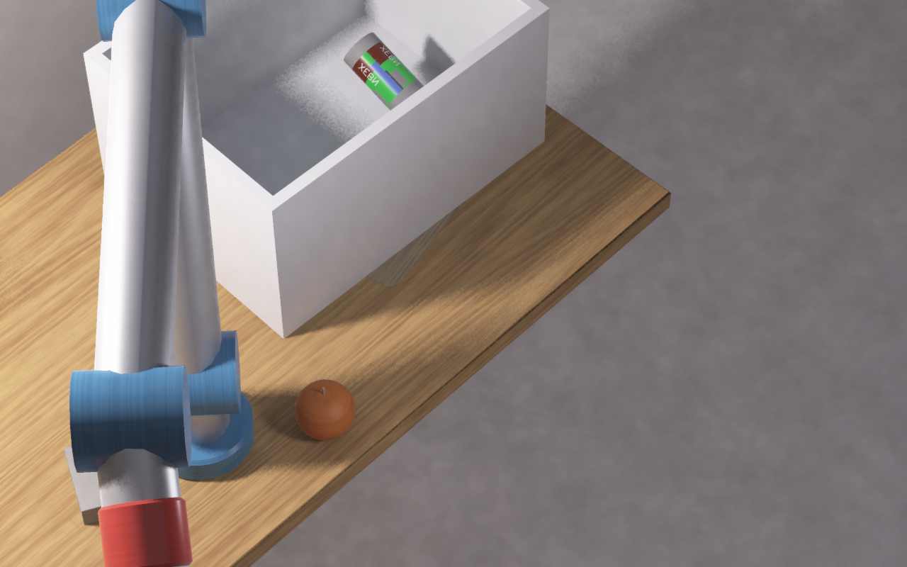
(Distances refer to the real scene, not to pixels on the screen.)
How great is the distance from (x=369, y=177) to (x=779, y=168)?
1.231m

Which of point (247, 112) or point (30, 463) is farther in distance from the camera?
point (247, 112)

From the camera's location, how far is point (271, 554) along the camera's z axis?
3.455 meters

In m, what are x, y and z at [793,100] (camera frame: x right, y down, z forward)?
(0.509, -0.274, 3.930)

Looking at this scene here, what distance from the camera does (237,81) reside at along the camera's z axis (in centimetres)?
300.5

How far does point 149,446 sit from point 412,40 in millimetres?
1031

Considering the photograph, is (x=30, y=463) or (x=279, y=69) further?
(x=279, y=69)

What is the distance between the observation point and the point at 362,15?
3.114m

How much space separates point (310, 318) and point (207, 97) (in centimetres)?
30.8

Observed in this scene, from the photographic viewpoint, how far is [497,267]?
2.889 meters

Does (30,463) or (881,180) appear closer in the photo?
(30,463)

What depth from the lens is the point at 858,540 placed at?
3.465 m

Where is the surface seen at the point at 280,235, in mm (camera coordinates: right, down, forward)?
(-178, -49, 2697)

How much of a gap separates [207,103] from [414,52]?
0.260 meters

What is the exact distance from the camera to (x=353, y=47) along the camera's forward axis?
293.8cm

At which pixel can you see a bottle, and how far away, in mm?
[382,71], 2931 mm

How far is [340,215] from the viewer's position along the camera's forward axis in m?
2.761

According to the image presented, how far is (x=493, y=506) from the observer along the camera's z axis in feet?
11.480
